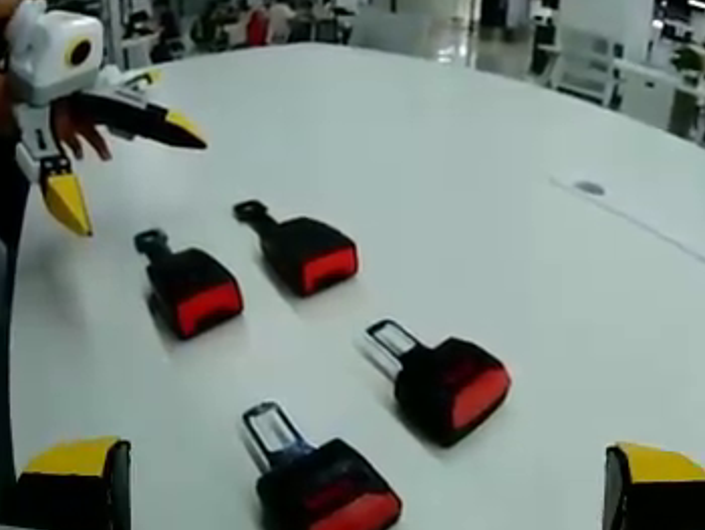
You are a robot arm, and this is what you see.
Which is farther away in this picture, pixel x=252, y=178 or pixel x=39, y=317? Use a full sentence.
Of pixel x=252, y=178 and pixel x=39, y=317, the camera is farther from pixel x=252, y=178.
the depth at pixel x=454, y=3? A rough figure will do. Use a full sentence.
By my estimate, pixel x=454, y=3 is 521 cm from the camera.
Find the distance between pixel x=355, y=331 and the camera. A rough figure will do. Use a full sentence.
The distance from the camera to pixel x=355, y=331 comes out to 28 cm.
How far is pixel x=129, y=319 located from pixel x=355, y=331? A rough figure will do. Use a full sentence.
Pixel x=129, y=319 and pixel x=355, y=331 are 16 cm apart.
Pixel x=121, y=371: less than 10 cm from camera? Reply YES or NO.
NO
What's the distance between pixel x=252, y=178 and pixel x=39, y=317? A rough figure will do. Use a full sentence.
In the real scene, pixel x=252, y=178 and pixel x=39, y=317 are separated by 28 cm, point to point.
From the camera's point of view, is pixel x=35, y=119 more than 20 cm away? Reply YES or NO.
YES
